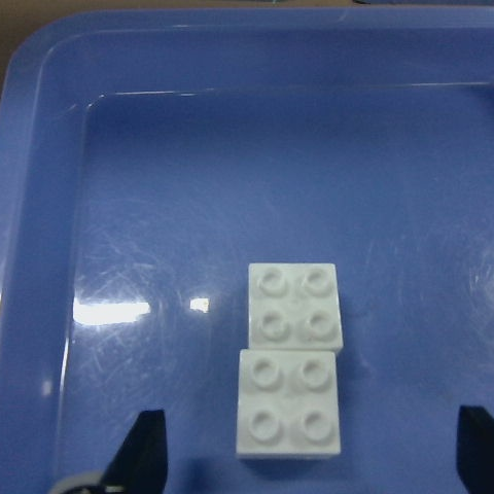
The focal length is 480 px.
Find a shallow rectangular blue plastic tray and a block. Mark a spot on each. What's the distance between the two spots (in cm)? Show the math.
Shallow rectangular blue plastic tray: pixel (414, 148), depth: about 23.1 cm
Block: pixel (288, 388), depth: about 15.5 cm
Offset across the image: about 11.3 cm
Depth offset = 23.1 - 15.5 = 7.6 cm
Straight-line distance = sqrt(offset across the image^2 + depth offset^2) = sqrt(11.3^2 + 7.6^2) = 13.6 cm
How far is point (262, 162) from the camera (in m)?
0.221
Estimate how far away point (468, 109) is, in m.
0.246
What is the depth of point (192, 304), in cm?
18.7
